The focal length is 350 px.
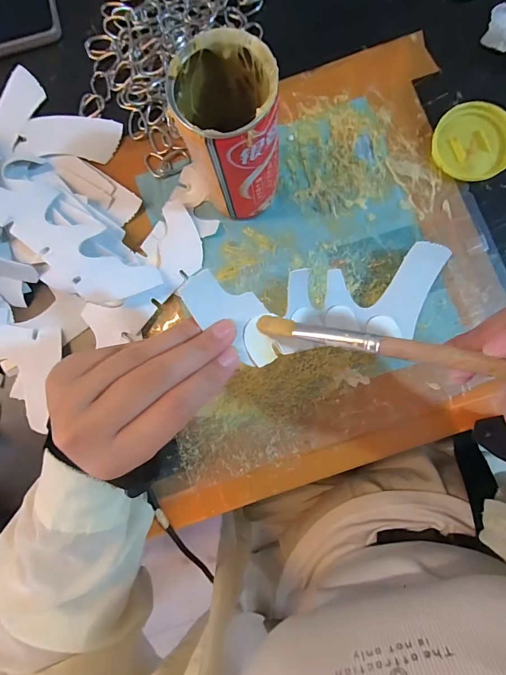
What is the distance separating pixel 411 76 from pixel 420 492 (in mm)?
396

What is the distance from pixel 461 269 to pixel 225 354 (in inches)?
8.83

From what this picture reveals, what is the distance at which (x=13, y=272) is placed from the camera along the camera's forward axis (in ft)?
0.985

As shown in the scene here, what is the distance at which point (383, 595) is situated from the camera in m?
0.244

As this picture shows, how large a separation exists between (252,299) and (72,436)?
11.8 centimetres

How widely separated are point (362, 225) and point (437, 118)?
11.2 cm

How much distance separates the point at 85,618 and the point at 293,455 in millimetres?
191

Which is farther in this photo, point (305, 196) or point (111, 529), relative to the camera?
point (305, 196)

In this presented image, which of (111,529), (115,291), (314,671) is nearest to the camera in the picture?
(314,671)

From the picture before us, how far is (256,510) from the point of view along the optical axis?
467mm

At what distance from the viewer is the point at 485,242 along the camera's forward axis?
29.4 cm

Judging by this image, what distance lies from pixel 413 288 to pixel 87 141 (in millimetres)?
327

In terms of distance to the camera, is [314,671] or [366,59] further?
[366,59]

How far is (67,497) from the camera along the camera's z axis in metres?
0.226

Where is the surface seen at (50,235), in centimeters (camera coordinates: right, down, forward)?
(-16.6, -8.4, 28.6)

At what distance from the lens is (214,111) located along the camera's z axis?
0.257 meters

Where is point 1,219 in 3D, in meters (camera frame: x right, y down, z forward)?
(-0.204, -0.096, 0.283)

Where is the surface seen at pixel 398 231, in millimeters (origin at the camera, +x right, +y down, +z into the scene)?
(126, -91, 300)

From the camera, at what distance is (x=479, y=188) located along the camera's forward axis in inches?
11.68

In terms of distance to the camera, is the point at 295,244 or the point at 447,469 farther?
the point at 447,469

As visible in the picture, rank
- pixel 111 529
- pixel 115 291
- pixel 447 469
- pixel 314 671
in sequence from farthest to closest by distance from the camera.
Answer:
1. pixel 447 469
2. pixel 115 291
3. pixel 111 529
4. pixel 314 671

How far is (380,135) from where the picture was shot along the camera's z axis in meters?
0.305

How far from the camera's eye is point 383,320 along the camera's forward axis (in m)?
0.276
